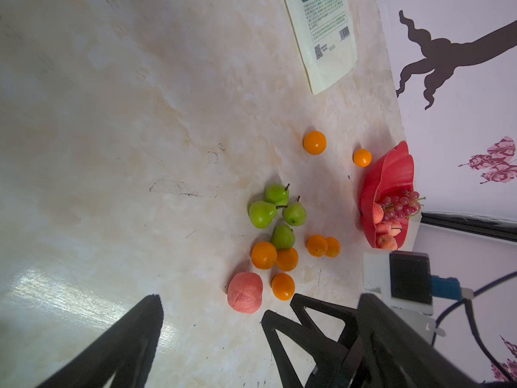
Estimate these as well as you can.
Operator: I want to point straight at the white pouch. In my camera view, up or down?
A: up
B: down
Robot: A: up
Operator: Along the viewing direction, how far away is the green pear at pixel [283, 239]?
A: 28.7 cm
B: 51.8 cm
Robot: A: 28.7 cm
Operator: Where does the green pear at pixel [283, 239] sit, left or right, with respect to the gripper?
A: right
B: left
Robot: A: right
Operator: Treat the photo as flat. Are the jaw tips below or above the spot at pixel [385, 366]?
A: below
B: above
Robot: B: above
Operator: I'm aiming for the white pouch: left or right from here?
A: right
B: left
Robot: A: right
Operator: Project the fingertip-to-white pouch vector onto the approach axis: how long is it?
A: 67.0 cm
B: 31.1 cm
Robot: B: 31.1 cm
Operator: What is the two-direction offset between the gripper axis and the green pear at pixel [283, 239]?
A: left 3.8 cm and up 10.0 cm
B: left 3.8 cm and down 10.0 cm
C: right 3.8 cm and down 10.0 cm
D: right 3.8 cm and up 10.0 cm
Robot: C: right 3.8 cm and down 10.0 cm
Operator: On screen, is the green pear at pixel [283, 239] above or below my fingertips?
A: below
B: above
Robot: B: above
